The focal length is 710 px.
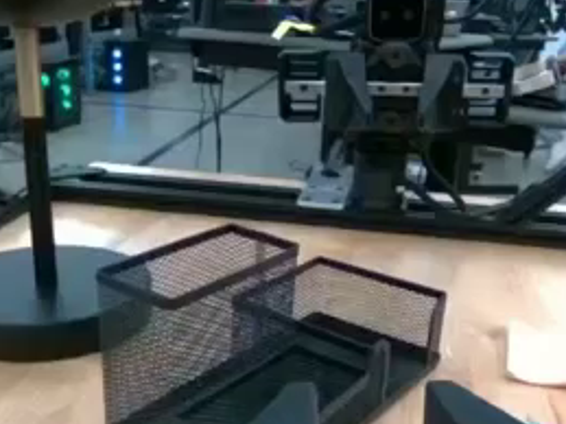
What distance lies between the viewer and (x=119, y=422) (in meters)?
0.379

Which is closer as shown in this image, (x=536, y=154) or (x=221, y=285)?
(x=221, y=285)

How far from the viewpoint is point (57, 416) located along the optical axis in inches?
15.72

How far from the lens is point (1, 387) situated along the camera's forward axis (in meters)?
0.425

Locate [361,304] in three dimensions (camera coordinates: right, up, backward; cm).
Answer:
(5.7, -6.8, -51.1)

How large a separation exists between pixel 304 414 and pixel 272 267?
31.9 centimetres

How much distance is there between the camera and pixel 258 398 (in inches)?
16.15

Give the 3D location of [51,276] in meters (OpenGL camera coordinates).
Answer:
(-0.166, -0.047, -0.509)

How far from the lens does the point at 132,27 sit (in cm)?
560.3

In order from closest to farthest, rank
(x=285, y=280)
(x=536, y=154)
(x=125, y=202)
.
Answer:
(x=285, y=280), (x=125, y=202), (x=536, y=154)

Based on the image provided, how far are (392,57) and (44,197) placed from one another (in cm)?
27.9

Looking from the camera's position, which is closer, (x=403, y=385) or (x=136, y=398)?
(x=136, y=398)

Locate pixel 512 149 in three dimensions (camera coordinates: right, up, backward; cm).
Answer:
(36.5, 9.8, -113.1)

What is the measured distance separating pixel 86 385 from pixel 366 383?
0.172m

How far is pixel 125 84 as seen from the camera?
542.4 cm

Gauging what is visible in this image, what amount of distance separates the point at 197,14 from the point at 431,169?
817mm

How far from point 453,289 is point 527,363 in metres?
0.136

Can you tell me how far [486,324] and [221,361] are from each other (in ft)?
0.759

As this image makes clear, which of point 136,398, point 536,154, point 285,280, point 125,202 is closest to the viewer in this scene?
point 136,398

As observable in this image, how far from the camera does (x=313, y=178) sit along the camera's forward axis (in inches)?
32.46

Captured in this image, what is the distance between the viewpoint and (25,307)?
0.475 m

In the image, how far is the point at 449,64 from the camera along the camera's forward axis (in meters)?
0.538

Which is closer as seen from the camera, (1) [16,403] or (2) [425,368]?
(1) [16,403]
